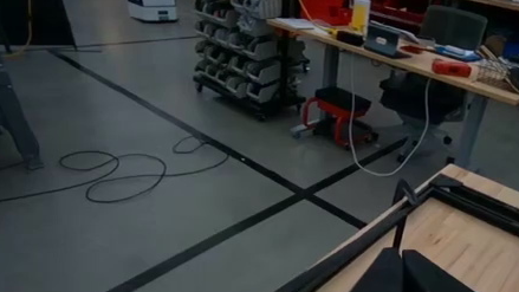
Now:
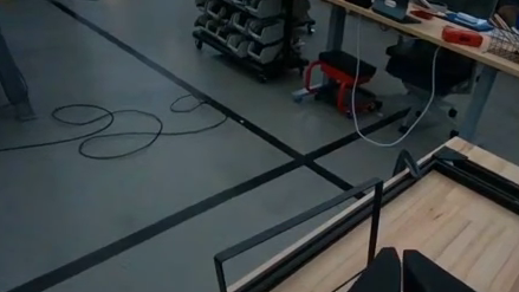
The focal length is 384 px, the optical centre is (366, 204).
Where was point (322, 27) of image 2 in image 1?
[316, 66]
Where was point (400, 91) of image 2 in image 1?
[395, 122]
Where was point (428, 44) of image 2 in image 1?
[419, 76]
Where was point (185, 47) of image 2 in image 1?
[185, 91]
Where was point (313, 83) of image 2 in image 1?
[311, 119]
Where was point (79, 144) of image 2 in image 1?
[86, 190]
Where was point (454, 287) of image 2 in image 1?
on the gripper
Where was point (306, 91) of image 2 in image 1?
[304, 127]
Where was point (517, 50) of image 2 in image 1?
[504, 78]
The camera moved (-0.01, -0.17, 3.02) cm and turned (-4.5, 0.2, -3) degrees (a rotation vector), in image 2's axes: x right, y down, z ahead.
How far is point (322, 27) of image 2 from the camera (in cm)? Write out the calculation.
Same point in image 1: (316, 66)
Lens distortion: small
Corrected for the turn = (316, 66) rotated by (4.5, -0.2, 3) degrees = (321, 28)
Disparity in x = 321 - 322 = -1 px, too small to triangulate
Estimated depth ~ 397.9 cm
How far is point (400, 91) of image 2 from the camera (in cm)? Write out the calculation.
Same point in image 1: (395, 122)
Lens distortion: small
Corrected for the turn = (395, 122) rotated by (4.5, -0.2, 3) degrees = (399, 92)
Disparity in x = 399 - 400 = -1 px, too small to triangulate
Estimated depth ~ 343.2 cm
